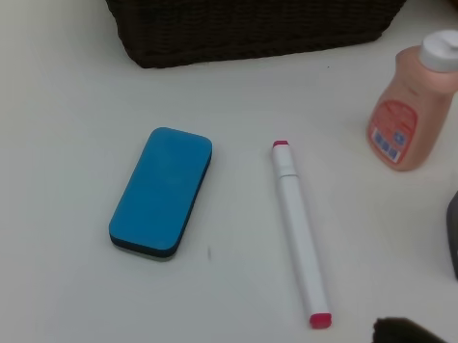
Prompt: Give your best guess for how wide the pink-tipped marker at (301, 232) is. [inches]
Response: 0.6 inches

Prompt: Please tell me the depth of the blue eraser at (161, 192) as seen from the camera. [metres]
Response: 0.415 metres

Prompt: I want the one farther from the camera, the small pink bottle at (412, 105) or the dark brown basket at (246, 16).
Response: the dark brown basket

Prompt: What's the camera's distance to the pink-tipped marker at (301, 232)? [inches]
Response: 15.9 inches

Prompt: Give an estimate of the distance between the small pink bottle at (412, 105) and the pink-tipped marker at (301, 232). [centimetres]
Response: 11.1 centimetres

